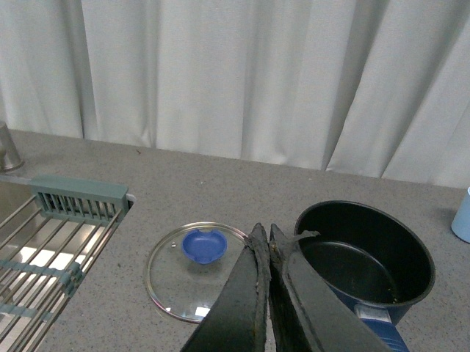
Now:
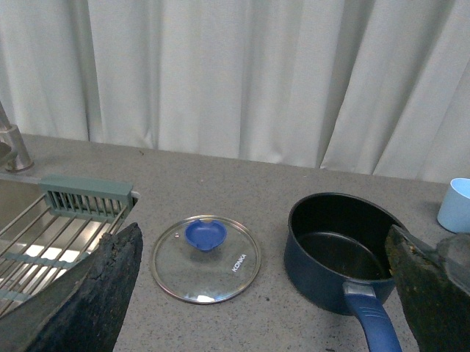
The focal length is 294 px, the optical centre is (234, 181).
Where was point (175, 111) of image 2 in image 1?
[174, 109]
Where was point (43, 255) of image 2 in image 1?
[33, 261]
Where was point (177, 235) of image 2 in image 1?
[174, 244]
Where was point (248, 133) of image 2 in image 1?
[251, 132]
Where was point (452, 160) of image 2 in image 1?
[467, 164]
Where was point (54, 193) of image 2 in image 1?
[45, 194]
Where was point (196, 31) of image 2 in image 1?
[196, 23]
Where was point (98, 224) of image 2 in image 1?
[92, 227]
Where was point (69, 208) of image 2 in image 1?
[61, 210]
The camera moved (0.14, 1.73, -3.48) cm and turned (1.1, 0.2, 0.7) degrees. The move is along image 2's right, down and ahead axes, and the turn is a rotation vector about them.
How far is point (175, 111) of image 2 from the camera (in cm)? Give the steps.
Match in image 1: (174, 109)
Lens distortion: small
With the camera's turn undone = (174, 109) rotated by (-1.1, -0.2, -0.7) degrees = (172, 116)
Disparity in y = 116 − 111 = 5 px, too small to triangulate
Depth ≈ 67.7 cm
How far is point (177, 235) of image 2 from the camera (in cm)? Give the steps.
Match in image 1: (174, 244)
Lens distortion: small
With the camera's turn undone = (174, 244) rotated by (-1.1, -0.2, -0.7) degrees = (173, 251)
Disparity in y = 251 − 235 = 16 px
Pixels from centre = 251 − 181 = 70 px
Depth = (focal length × move down − pixels from centre × move ahead) ÷ disparity = (294 × 1.73 − 70 × (-3.48)) ÷ 16 = (508.62 − (-243.6)) ÷ 16 = 752.22 ÷ 16 = 47.0 cm
